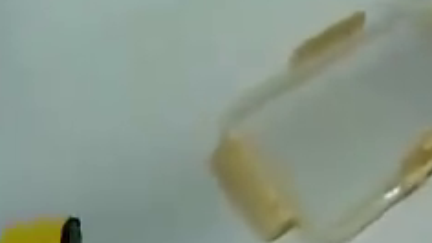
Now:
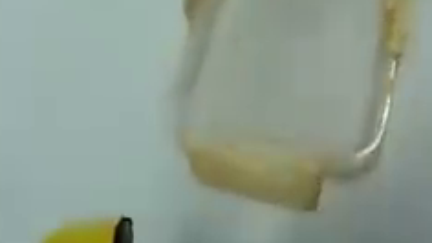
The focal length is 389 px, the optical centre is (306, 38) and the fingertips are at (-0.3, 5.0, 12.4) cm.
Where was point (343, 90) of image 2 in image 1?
[350, 182]
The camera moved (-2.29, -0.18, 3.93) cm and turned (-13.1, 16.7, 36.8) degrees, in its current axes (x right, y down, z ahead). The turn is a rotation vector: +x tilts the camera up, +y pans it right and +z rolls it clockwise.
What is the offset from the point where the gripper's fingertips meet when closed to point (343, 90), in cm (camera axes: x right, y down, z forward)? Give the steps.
In image 1: (350, 182)
Lens distortion: too large to triangulate
Depth ≈ 18.7 cm
Right of the camera = (x − centre x) × depth / focal length = (343 − 306) × 18.7 / 389 = 1.8 cm
Down from the camera = (y − centre y) × depth / focal length = (90 − 38) × 18.7 / 389 = 2.5 cm
From the fingertips = (right, down, depth) − fingertips = (1.8, 2.5, 18.7) − (-0.3, 5.0, 12.4) = (2.1, -2.5, 6.3) cm
If I closed now, would that point be between the fingertips? no
